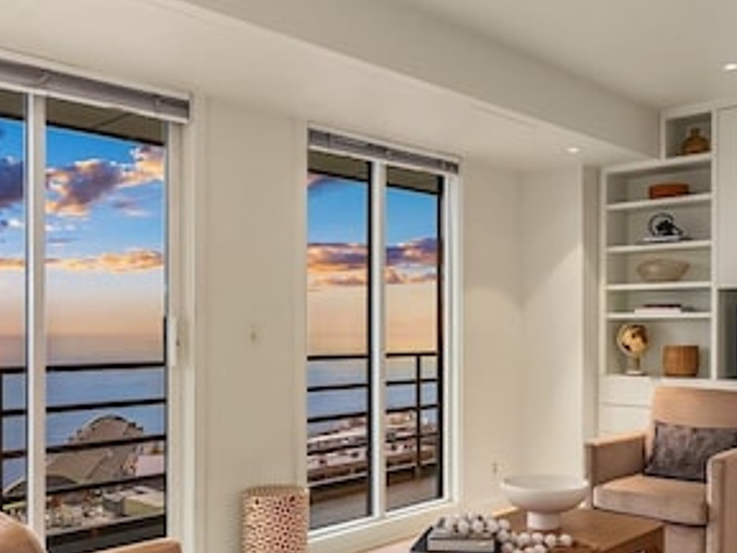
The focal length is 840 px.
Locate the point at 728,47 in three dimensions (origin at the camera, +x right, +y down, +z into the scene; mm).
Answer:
(1879, -1183, 4369)

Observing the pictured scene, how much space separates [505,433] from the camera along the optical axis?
584 cm

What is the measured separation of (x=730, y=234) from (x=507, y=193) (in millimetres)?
1568

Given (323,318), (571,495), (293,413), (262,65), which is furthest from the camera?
(323,318)

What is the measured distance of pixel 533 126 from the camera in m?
4.73

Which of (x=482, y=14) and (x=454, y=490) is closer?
(x=482, y=14)

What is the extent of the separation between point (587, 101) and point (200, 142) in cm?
227

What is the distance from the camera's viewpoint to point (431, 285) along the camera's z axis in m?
5.65

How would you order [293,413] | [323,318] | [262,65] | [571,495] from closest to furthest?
[571,495]
[262,65]
[293,413]
[323,318]

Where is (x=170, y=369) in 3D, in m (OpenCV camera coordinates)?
(-0.94, 0.46, 4.12)

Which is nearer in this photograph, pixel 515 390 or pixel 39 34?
pixel 39 34

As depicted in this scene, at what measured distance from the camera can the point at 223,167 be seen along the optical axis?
429 centimetres

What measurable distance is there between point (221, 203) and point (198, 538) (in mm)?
1636

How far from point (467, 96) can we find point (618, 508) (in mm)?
2186

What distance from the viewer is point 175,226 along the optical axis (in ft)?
13.7

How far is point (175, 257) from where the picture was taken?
163 inches

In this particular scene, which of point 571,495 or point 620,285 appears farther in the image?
point 620,285

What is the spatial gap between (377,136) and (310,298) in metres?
1.06

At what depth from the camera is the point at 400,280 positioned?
552 centimetres

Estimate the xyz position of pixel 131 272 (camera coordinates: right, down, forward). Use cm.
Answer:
(-116, 0, 435)

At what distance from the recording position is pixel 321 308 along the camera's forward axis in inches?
211

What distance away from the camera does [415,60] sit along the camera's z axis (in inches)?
155

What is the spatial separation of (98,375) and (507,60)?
270 cm
